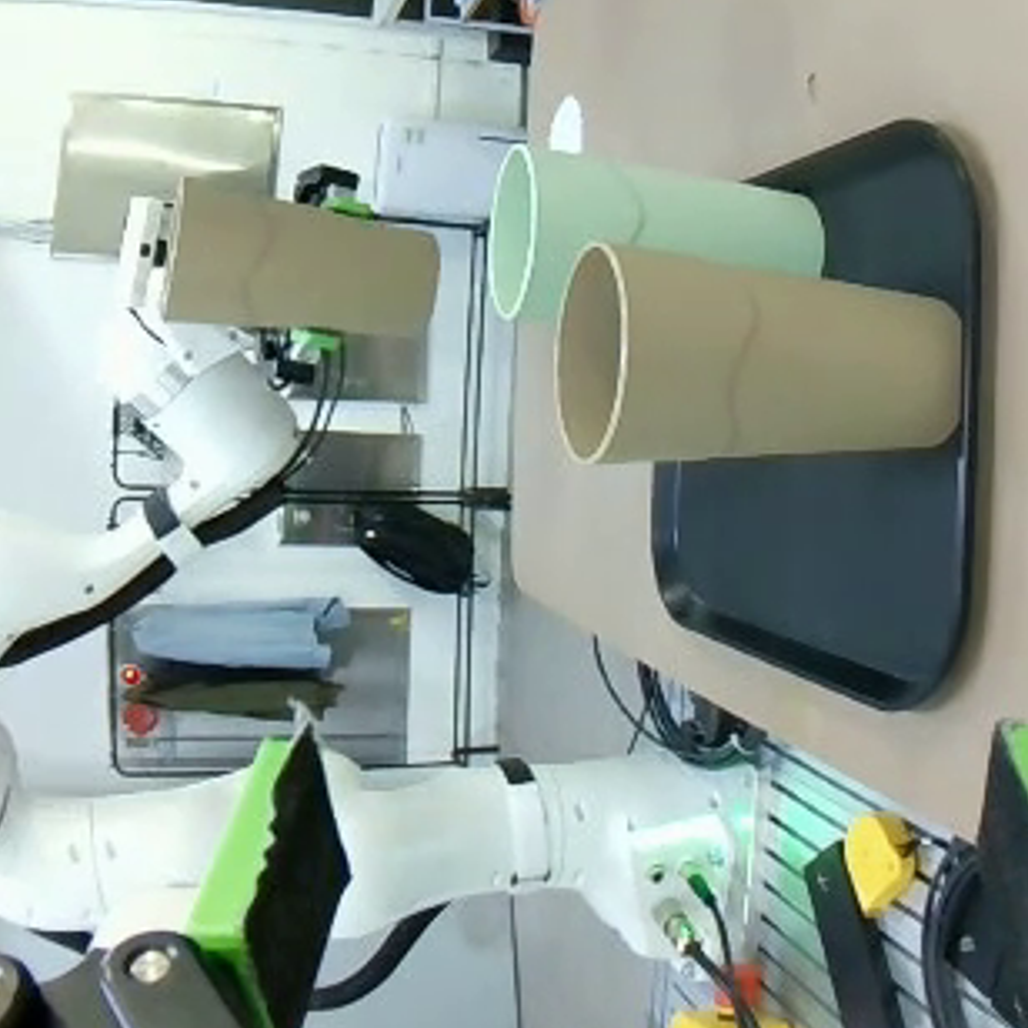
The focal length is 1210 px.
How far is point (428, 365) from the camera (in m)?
4.282
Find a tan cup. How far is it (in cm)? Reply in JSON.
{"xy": [689, 358], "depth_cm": 43.2}
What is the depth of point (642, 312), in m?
0.426
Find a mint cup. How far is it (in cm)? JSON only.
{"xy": [565, 205], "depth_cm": 54.6}
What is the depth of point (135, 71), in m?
3.954
